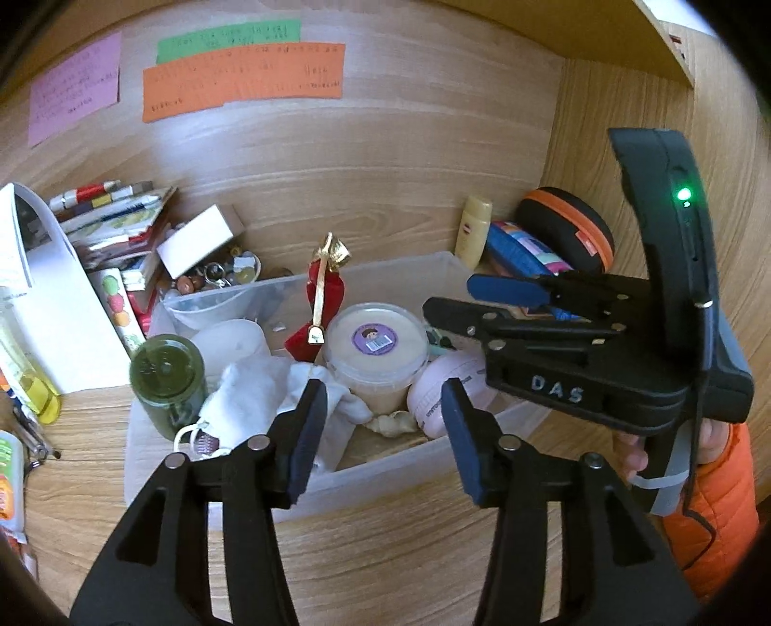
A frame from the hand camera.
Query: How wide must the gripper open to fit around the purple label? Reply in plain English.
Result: I'd put it at 3 cm.
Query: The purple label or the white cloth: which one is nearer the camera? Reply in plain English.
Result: I'd say the white cloth.
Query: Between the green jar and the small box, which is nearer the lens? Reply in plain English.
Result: The green jar is the nearer one.
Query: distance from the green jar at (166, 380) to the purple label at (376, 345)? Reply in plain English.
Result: Somewhere around 12 cm.
